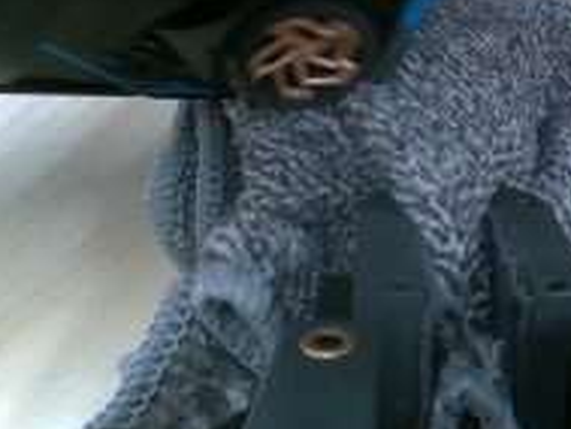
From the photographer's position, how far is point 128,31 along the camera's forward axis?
9.1 centimetres

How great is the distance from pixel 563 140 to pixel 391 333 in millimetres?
44

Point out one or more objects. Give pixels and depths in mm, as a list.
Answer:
- grey ribbed-weave cloth (500, 140): 92 mm

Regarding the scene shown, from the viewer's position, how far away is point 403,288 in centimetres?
7.3

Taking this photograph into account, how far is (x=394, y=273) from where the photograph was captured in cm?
7.5

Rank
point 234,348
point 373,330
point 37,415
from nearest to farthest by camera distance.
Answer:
point 373,330 → point 234,348 → point 37,415

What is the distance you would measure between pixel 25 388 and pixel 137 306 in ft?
0.09

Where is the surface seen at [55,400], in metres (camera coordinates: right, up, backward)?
(-0.045, -0.037, -0.140)

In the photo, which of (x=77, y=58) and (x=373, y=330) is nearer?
(x=373, y=330)

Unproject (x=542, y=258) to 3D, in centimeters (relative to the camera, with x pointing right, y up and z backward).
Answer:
(3.1, -0.5, -7.6)

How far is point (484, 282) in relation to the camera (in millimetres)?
86

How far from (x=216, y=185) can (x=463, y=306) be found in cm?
4.1

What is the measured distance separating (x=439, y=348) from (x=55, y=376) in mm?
91

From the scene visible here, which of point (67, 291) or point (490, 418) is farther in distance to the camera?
point (67, 291)

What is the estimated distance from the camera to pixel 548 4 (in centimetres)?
11.8

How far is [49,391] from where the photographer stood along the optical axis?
0.463 ft

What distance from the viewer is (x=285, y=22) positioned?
0.308 feet

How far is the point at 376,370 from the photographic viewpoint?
63mm
